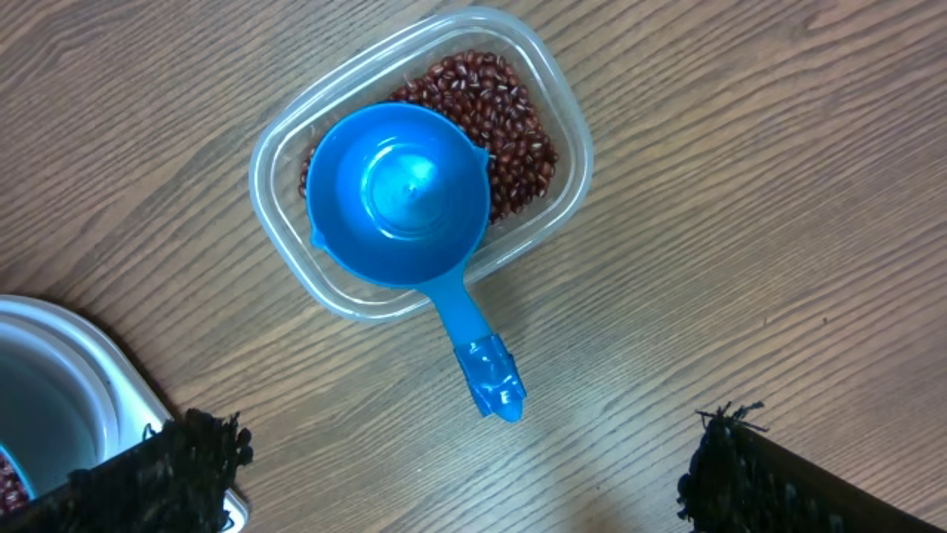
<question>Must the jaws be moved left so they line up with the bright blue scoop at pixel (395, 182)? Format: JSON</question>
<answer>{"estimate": true}</answer>
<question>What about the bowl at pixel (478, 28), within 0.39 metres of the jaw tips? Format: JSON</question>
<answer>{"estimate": true}</answer>
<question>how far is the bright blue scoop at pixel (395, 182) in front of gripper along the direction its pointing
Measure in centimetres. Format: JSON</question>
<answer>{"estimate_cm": 19.1}</answer>
